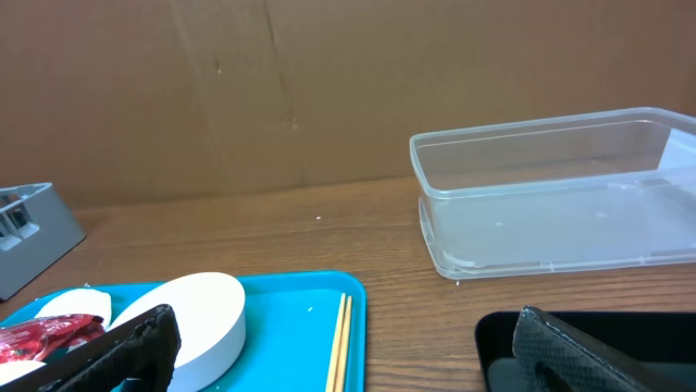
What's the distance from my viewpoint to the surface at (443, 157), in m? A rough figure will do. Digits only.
0.48
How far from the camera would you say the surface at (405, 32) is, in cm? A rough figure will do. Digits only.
52
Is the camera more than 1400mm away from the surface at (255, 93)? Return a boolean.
false
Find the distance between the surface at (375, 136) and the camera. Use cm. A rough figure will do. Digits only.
60
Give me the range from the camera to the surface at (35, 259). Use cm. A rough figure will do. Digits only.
51
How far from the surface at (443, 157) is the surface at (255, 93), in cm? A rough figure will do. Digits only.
32
